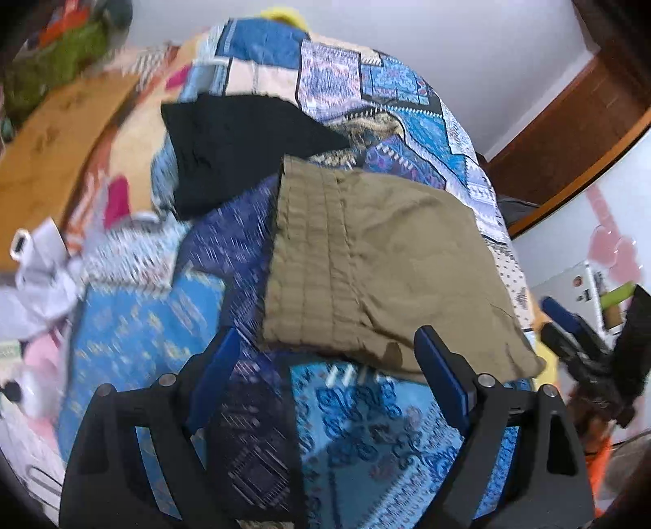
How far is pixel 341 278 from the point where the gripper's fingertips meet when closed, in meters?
0.036

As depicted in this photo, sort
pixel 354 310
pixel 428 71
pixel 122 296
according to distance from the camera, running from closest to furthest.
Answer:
pixel 354 310 → pixel 122 296 → pixel 428 71

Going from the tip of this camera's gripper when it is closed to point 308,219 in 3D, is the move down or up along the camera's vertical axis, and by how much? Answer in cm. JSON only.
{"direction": "up", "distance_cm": 6.7}

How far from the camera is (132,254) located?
19.8cm

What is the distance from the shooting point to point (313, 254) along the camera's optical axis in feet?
0.539

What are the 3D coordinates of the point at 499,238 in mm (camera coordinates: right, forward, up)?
(388, 466, 54)

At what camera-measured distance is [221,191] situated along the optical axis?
0.893 ft

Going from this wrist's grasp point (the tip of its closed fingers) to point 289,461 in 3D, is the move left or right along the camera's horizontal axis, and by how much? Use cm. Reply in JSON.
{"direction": "left", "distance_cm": 1.8}

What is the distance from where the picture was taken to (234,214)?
239 mm

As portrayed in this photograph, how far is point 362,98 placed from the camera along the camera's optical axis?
20.77 inches

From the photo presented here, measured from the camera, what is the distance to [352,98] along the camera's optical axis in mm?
490

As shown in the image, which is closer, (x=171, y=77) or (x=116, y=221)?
(x=116, y=221)

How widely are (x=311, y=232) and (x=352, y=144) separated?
0.234 meters

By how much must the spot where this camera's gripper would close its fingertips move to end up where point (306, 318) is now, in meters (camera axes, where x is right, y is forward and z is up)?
(-0.011, 0.003, 0.004)

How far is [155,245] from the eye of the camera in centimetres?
20.7

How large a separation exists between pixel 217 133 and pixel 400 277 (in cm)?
33.6

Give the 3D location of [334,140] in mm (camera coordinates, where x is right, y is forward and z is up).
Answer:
(11, 356, 188)

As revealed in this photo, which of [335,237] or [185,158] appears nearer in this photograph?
[335,237]

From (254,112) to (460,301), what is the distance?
42.2 centimetres

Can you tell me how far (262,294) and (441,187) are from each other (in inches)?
14.44

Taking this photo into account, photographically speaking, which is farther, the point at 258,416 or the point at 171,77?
the point at 171,77

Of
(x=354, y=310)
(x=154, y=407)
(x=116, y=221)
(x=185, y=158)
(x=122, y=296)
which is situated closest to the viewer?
(x=154, y=407)

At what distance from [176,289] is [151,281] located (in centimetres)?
4.5

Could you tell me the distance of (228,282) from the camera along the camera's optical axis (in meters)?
0.187

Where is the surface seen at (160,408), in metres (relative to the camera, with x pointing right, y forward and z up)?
(-0.049, 0.053, -0.043)

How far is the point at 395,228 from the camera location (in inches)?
7.86

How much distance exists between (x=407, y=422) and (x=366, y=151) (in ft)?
0.942
